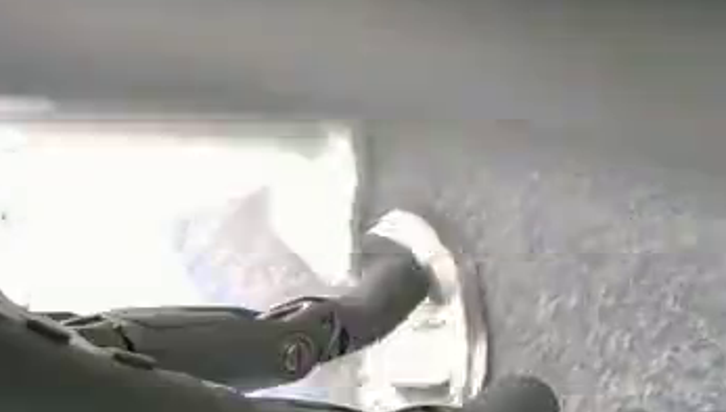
**Question:** Estimate depth: the spot at 614,275. (in centimetres)
**Answer:** 85.9

**Question:** I'm trying to figure out how much farther back the spot at 618,358 is than the spot at 714,289. Any idea (centimetres)?
**Answer:** 11.5

**Question:** Estimate, in the real 3D scene, the distance from the spot at 714,289 to the spot at 614,275. (in centimetres)
**Answer:** 12.4

